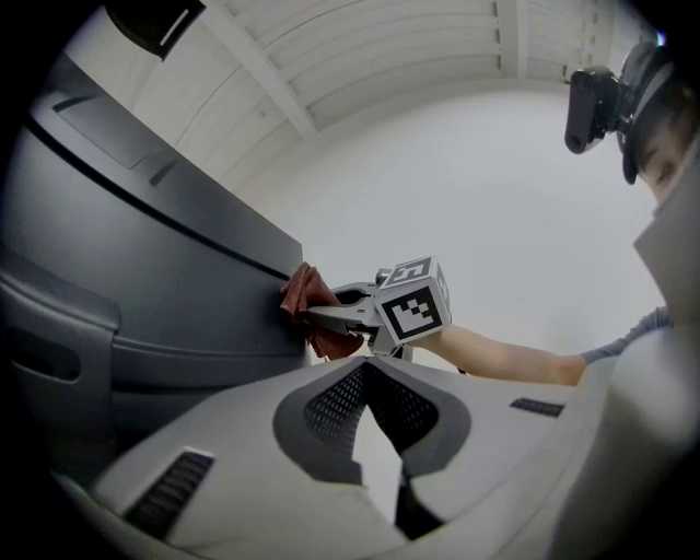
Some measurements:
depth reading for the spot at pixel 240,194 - 45.4 inches
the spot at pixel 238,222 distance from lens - 7.9 inches
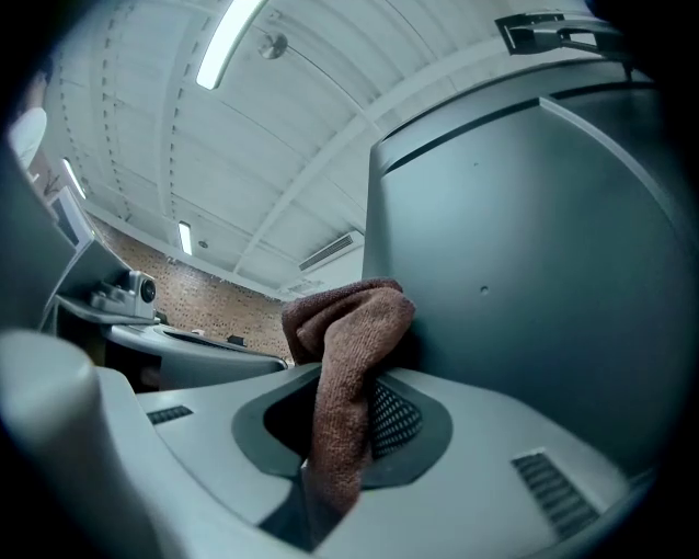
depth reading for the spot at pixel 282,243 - 109.9 inches
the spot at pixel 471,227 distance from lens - 3.8 inches
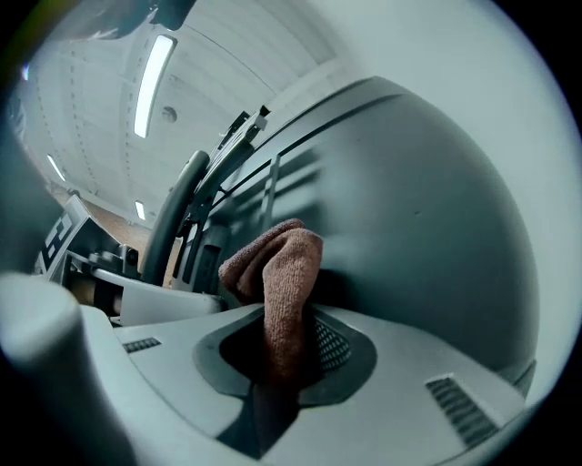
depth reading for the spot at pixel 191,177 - 10.2 inches
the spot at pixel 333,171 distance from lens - 5.9 inches
